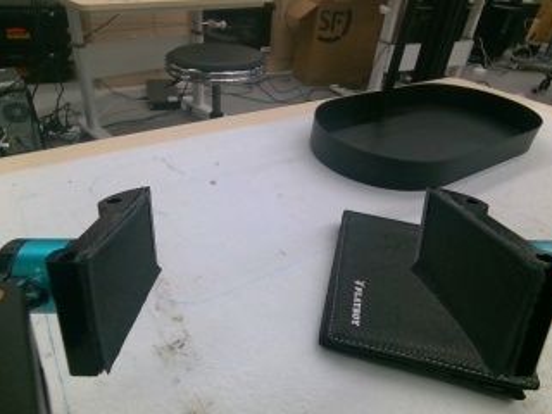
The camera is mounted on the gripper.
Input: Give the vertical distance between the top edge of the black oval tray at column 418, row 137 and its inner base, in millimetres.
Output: 30 mm
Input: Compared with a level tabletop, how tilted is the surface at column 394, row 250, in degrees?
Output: 3 degrees
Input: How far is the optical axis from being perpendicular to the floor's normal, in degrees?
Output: 34 degrees
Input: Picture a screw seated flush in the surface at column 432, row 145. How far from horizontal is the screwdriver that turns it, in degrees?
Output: 89 degrees
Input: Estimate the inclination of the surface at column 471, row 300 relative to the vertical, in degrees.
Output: 1 degree
